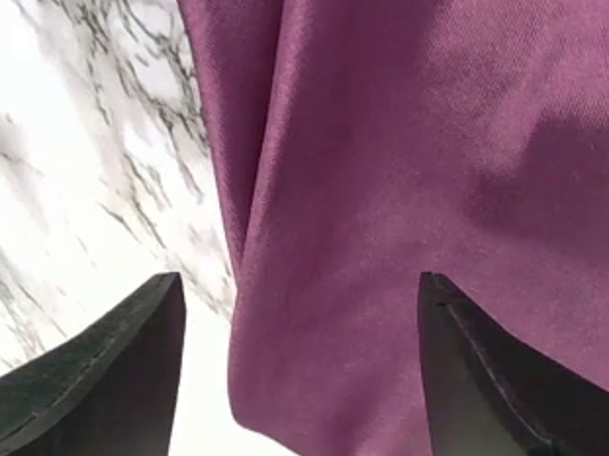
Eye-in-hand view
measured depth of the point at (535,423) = 8 centimeters
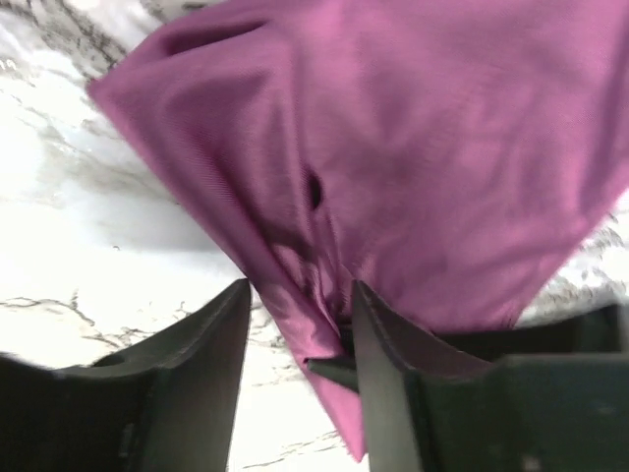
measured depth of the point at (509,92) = 16 centimeters
